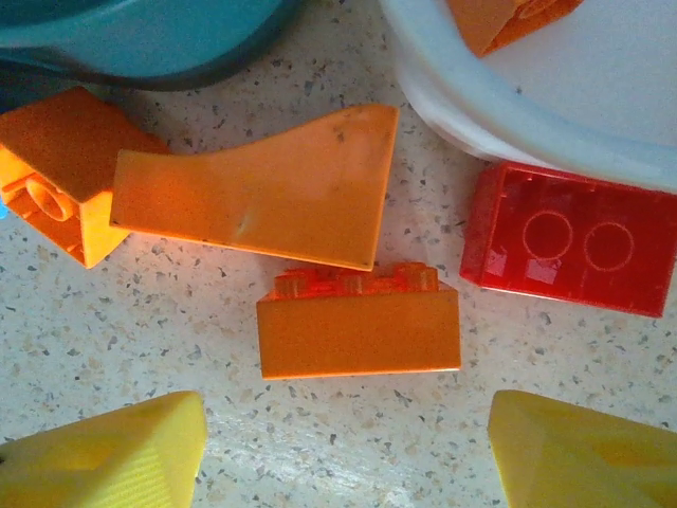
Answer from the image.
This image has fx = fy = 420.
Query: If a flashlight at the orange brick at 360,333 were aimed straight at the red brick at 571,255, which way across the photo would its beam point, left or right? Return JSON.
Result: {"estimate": "right"}
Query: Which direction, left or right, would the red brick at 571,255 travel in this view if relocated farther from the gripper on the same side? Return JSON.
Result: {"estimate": "right"}
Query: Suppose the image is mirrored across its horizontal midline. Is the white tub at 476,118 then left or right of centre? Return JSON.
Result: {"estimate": "right"}
